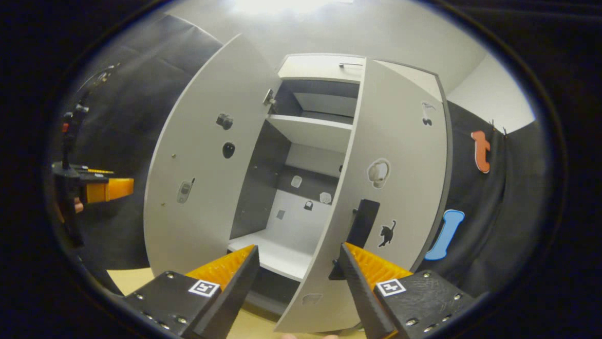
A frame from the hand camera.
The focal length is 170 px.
Compute the depth of the cabinet at (309, 138) in camera coordinates. (in metres) Return JSON.
Answer:
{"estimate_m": 0.577}
Is the spot at (169, 251) in front of the spot at (255, 102), as seen from the camera? Return JSON.
Answer:
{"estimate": true}
Tell me the distance between the camera and the spot at (271, 250). (in metres) Return JSON.
Answer:
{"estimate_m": 0.476}
Does the spot at (305, 181) appear deeper in the image than the spot at (277, 141)? Return JSON.
Answer:
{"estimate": true}
Is the distance from the camera to the spot at (304, 242) smaller than the distance from the camera to the spot at (162, 168)? Return JSON.
Answer:
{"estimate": false}
